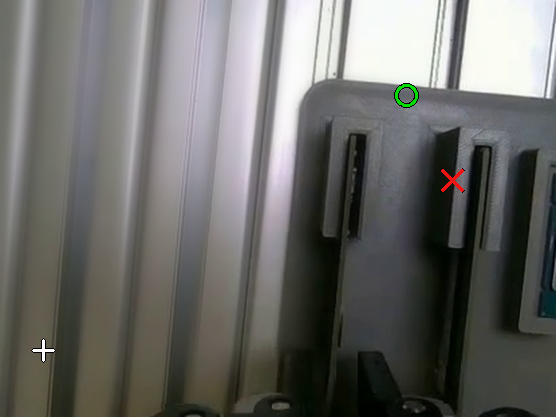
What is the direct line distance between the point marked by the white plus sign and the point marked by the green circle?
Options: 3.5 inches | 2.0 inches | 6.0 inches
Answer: 6.0 inches
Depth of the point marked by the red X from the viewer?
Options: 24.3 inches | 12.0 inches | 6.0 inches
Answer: 6.0 inches
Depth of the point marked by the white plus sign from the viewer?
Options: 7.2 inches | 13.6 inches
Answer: 7.2 inches
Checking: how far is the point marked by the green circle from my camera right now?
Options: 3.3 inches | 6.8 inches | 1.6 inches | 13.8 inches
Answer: 6.8 inches
